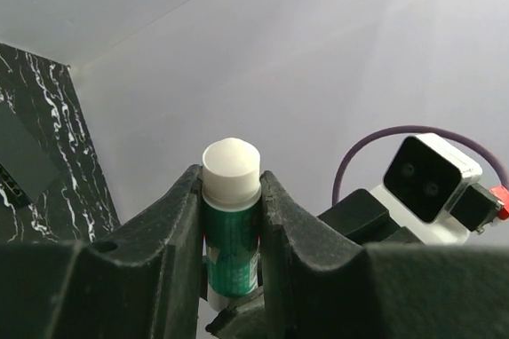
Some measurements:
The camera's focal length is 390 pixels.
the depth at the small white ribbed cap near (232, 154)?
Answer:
114 millimeters
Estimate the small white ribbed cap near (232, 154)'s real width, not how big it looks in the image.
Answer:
17 millimeters
